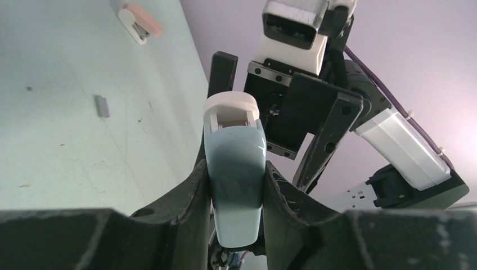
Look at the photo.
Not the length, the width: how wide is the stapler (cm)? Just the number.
2.8

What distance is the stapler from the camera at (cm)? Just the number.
11.4

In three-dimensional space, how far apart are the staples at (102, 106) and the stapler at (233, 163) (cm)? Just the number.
27.2

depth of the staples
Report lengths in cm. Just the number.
31.4

